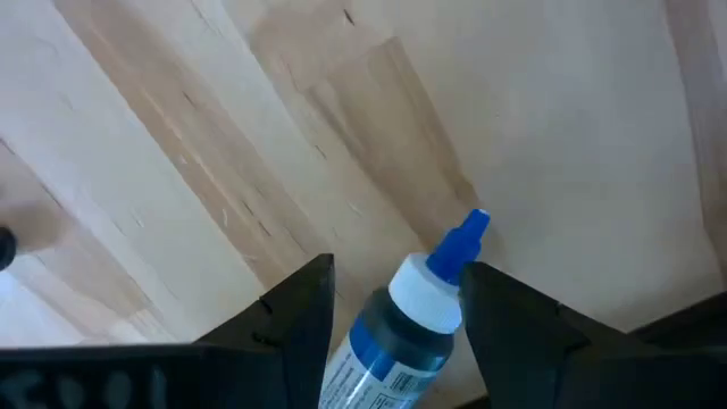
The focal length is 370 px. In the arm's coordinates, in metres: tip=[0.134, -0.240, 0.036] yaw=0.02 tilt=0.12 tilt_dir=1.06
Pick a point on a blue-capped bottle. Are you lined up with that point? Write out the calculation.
Blue-capped bottle: at (415, 312)
Where the gripper would land: (387, 236)
Gap right in the picture ~ 0.006 m
Gap up in the picture ~ -0.017 m
Picture right, in the arm's axes = (cos(yaw), sin(yaw)) = (cos(0.02), sin(0.02)) = (1.000, 0.020)
Picture up, in the arm's axes = (-sin(yaw), cos(yaw)) = (-0.020, 1.000)
Move = gap right * picture right + gap up * picture up = 0.006 * (1.000, 0.020) + (-0.017) * (-0.020, 1.000) = (0.006, -0.017) m
New position = tip + move = (0.134, -0.240) + (0.006, -0.017) = (0.140, -0.257) m
Length of the move = sqrt(0.006**2 + (-0.017)**2) = 0.018 m
Lined up (within 0.02 m)? 0.018 < 0.02, so yes
